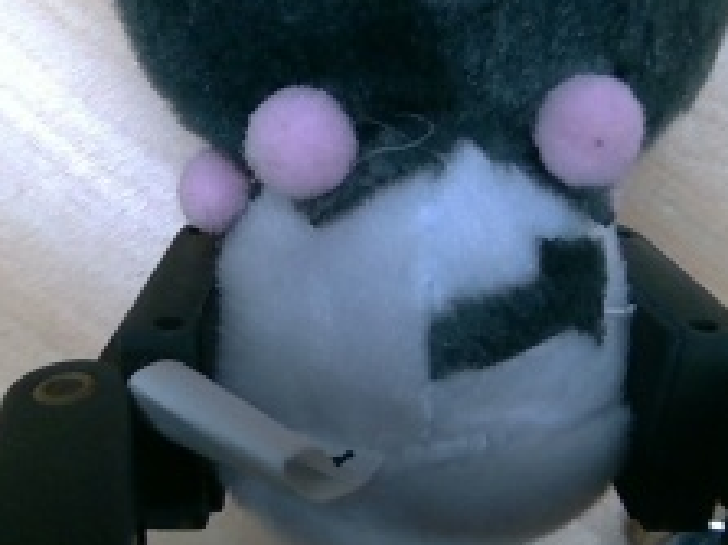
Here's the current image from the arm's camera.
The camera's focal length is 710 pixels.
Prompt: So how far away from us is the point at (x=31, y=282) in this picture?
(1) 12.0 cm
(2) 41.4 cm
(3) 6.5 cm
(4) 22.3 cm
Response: 1

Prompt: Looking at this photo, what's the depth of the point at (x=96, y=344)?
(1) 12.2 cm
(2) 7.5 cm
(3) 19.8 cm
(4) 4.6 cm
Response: 1

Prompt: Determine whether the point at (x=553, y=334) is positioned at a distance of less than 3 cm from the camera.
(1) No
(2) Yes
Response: 1

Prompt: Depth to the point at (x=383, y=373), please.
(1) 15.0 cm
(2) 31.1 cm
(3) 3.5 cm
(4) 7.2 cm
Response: 4

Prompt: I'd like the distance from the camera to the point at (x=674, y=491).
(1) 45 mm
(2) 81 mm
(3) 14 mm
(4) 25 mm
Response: 2

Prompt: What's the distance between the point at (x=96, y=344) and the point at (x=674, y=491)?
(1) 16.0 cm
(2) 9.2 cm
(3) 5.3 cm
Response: 2

